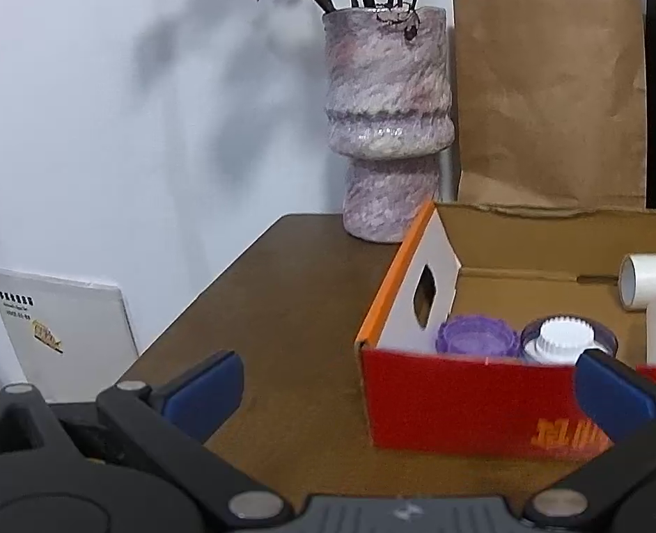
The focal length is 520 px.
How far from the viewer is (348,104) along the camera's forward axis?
48.4 centimetres

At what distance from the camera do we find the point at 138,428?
0.276ft

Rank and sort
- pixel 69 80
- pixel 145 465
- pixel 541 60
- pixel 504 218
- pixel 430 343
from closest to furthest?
pixel 145 465 → pixel 430 343 → pixel 504 218 → pixel 541 60 → pixel 69 80

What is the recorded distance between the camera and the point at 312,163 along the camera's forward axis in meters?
0.660

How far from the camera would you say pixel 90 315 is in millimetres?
906

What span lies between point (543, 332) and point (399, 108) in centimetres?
25.2

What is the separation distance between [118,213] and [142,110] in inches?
7.14

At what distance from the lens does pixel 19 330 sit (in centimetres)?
102.1

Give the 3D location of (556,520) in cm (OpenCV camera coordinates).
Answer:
(2.7, 3.3, 5.6)

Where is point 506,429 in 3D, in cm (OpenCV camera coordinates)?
(8.8, 8.5, 24.4)

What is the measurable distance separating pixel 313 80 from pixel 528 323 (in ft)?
1.360

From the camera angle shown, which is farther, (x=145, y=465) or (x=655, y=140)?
(x=655, y=140)

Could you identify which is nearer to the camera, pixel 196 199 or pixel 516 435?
pixel 516 435

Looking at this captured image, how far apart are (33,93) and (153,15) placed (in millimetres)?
298

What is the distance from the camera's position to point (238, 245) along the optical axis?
0.748m

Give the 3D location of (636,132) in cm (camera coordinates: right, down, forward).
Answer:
(31.3, -13.6, 45.3)

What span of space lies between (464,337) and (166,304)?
0.627 meters

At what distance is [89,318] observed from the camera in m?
0.911

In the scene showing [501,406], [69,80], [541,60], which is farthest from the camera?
[69,80]

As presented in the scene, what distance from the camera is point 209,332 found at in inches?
16.39

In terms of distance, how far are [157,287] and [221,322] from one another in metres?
0.452

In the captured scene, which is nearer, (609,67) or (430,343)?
(430,343)

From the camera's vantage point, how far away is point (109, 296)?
87.0 cm
